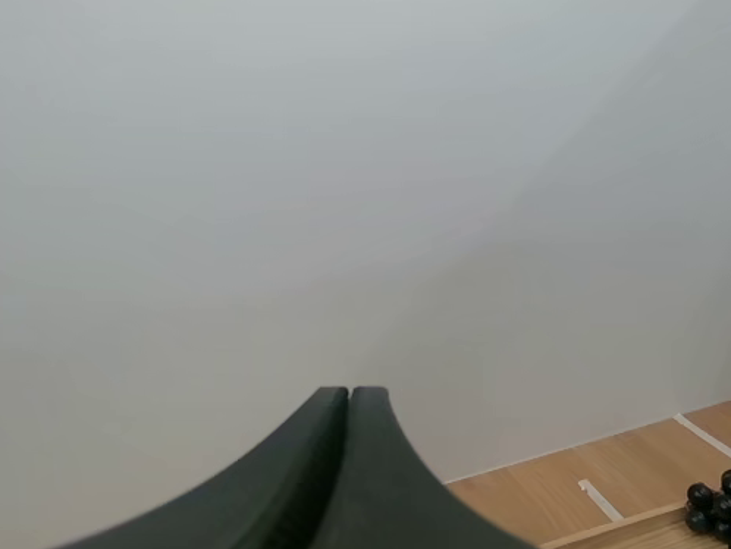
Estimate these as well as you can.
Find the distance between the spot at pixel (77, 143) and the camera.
0.476 m.

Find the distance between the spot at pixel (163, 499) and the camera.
0.566 m.

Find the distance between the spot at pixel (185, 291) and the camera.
0.521 m.

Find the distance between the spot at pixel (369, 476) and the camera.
0.080 m.

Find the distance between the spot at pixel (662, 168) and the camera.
0.580 m.

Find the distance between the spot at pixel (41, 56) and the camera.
0.457 m.

